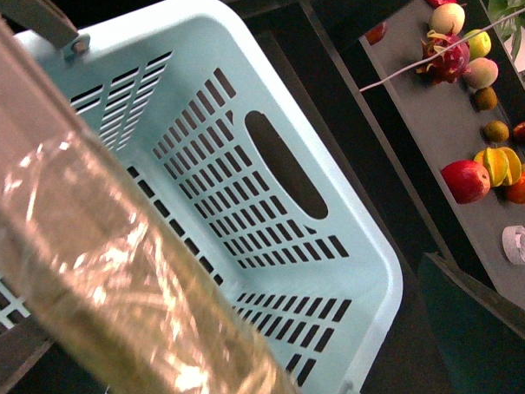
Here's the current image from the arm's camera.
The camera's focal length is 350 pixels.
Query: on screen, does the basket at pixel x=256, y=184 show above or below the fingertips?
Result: above
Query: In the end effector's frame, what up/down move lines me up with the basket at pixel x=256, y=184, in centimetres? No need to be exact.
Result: 8cm down
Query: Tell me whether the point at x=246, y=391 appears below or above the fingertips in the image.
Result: below
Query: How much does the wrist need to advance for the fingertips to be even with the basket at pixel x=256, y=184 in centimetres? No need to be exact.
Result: 20cm
